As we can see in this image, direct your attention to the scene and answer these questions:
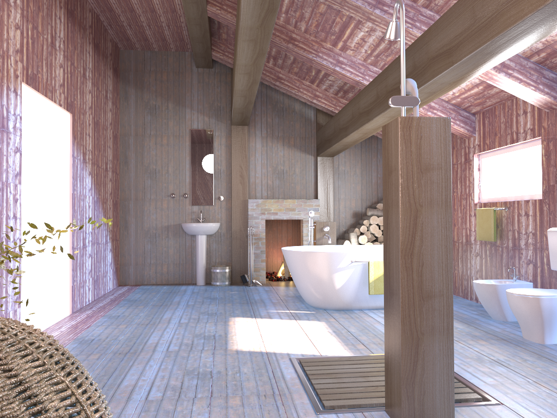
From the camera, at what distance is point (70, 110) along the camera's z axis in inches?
204

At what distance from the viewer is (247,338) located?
4021 millimetres

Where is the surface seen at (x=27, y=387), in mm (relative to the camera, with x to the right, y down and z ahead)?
(-547, 388, 1050)

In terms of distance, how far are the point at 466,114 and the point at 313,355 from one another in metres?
3.65

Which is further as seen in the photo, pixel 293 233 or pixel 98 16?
pixel 293 233

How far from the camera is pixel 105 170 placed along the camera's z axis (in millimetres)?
6585

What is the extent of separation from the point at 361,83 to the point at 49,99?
3337 millimetres

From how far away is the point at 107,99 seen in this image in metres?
6.71

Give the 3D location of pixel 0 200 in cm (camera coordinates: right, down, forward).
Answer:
(-207, -7, 360)

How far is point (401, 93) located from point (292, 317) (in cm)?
291

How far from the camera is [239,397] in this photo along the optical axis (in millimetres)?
2699

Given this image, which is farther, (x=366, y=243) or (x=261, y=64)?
(x=366, y=243)

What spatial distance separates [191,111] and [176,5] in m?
1.90

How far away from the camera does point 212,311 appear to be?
522 cm

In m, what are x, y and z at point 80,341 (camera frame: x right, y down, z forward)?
(-1.63, 1.09, 3.97)

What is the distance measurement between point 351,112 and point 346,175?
2.28m

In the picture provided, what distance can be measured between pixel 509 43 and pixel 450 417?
2.02 m

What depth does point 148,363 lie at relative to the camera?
334 centimetres

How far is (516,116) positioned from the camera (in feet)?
16.0

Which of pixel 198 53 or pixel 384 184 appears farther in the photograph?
pixel 198 53

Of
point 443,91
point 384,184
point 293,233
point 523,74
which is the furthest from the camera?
point 293,233

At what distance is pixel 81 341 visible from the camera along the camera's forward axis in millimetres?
3965

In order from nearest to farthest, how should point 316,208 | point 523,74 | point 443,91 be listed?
point 443,91, point 523,74, point 316,208
